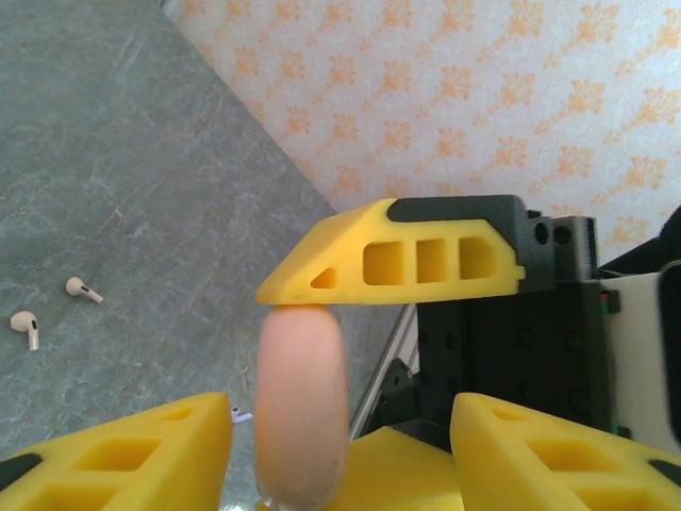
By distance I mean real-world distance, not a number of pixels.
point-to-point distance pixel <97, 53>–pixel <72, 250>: 31.9 cm
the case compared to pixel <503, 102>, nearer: the case
